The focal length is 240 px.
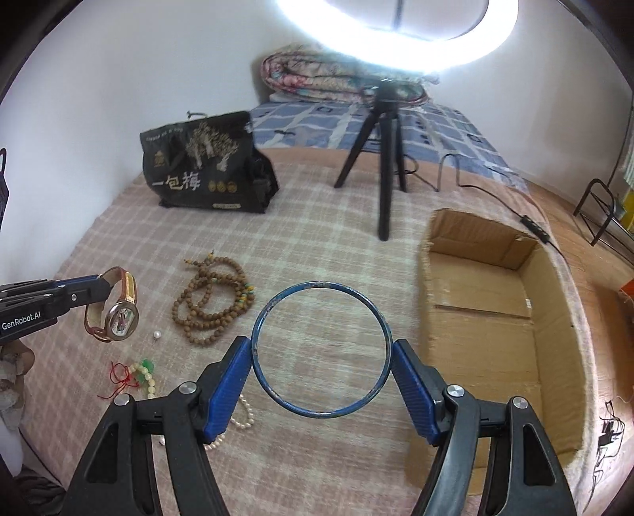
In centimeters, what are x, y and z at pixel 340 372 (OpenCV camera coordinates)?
(1.9, 8.3, 19.8)

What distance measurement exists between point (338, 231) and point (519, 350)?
0.265m

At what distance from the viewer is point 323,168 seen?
0.415 m

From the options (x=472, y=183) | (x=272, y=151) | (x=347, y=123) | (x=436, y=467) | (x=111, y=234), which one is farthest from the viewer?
(x=347, y=123)

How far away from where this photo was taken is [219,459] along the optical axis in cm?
14.9

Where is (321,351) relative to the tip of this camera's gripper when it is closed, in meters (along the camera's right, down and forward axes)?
(0.001, 0.031, 0.082)

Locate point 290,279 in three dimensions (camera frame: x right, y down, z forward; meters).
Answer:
(-0.031, 0.003, 0.263)

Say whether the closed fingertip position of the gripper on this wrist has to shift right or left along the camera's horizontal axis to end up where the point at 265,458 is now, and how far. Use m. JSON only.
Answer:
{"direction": "left", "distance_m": 0.044}

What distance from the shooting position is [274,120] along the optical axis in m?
0.694

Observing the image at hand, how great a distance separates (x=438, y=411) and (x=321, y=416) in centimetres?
5.7

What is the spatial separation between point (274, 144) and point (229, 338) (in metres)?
0.486

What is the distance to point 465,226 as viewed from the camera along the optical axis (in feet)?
0.782

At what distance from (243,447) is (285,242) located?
23.1 centimetres

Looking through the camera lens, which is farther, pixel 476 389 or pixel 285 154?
pixel 285 154

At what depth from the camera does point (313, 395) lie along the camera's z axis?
187mm

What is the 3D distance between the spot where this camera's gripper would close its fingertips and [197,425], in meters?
0.082

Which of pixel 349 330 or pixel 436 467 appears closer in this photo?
pixel 436 467

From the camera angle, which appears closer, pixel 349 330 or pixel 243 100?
pixel 349 330

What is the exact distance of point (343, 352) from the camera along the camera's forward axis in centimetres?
21.0

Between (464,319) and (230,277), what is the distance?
0.250 m

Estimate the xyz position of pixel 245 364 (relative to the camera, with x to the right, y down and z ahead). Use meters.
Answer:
(-0.033, 0.039, 0.100)

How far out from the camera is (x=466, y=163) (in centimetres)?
49.3

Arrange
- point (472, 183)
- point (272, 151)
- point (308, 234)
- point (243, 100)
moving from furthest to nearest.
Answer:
point (243, 100), point (272, 151), point (472, 183), point (308, 234)

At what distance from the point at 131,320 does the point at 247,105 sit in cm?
106.2

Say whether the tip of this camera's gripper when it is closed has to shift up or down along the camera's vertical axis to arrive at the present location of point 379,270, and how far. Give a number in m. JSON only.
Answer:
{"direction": "up", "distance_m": 0.042}

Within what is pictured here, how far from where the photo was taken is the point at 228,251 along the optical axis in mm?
292

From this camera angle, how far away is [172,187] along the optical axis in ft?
1.099
